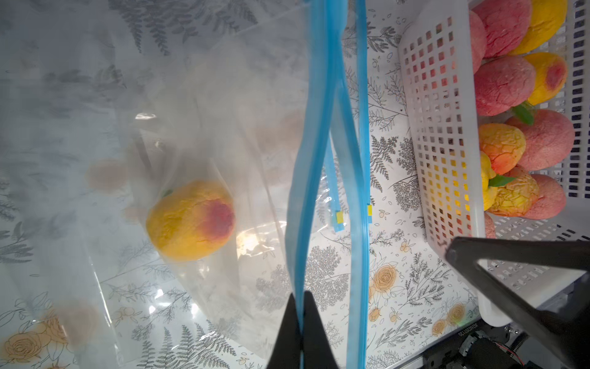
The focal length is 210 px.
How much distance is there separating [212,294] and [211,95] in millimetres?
204

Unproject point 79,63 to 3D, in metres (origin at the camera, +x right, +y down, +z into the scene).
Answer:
(-0.185, -0.095, 0.175)

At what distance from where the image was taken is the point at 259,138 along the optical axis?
0.23 meters

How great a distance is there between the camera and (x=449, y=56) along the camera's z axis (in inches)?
6.91

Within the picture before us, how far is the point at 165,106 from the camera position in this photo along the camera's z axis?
7.73 inches

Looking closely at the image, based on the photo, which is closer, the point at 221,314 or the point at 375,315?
the point at 221,314

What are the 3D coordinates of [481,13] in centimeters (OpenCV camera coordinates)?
(19.8, -17.1, 22.2)

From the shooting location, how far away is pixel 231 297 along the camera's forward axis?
0.24 metres

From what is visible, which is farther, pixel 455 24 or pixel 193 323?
pixel 193 323

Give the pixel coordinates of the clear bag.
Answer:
(252, 239)

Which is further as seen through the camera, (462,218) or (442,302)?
(442,302)

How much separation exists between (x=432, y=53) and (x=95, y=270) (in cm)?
37.9

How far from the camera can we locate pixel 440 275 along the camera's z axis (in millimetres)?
336

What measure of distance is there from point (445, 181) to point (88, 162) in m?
0.35

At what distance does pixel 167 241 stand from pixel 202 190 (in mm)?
50

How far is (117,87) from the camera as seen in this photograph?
184 millimetres

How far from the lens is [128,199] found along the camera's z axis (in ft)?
0.66

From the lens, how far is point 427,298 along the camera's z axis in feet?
1.10
